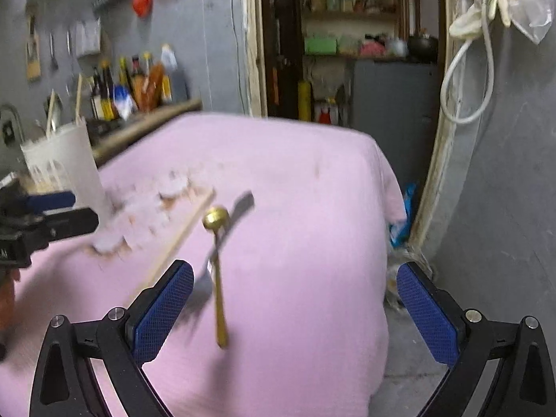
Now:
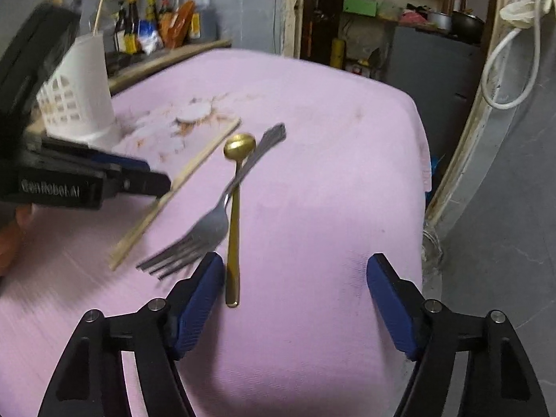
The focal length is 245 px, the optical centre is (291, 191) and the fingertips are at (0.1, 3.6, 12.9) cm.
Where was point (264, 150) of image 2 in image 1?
[237, 219]
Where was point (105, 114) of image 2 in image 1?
[96, 191]
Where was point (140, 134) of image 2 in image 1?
[130, 210]
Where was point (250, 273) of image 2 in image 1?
[235, 326]
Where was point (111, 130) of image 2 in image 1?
[103, 206]
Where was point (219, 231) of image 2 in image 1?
[207, 294]
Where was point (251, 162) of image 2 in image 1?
[227, 231]
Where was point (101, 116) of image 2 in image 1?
[92, 193]
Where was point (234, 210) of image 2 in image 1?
[217, 275]
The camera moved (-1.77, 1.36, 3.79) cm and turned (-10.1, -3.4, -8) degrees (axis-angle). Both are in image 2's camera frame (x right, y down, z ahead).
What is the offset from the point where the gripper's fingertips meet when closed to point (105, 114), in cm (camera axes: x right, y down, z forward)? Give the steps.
In image 1: (96, 191)
Lens distortion: too large to triangulate
Estimated depth ~ 19.9 cm
Right of the camera ~ -20.3 cm
Down from the camera ~ -8.4 cm
Offset = (right, down, depth) - fingertips = (-20.3, -8.4, 19.9) - (0.1, 3.6, 12.9) = (-20.4, -12.0, 7.0) cm
Between the fingers? no
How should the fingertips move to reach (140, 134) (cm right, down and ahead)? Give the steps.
In image 1: (130, 210)
Lens distortion: too large to triangulate
Estimated depth ~ 22.8 cm
Right of the camera ~ -16.7 cm
Down from the camera ~ -6.3 cm
Offset = (right, down, depth) - fingertips = (-16.7, -6.3, 22.8) - (0.1, 3.6, 12.9) = (-16.8, -9.9, 9.9) cm
Between the fingers? no
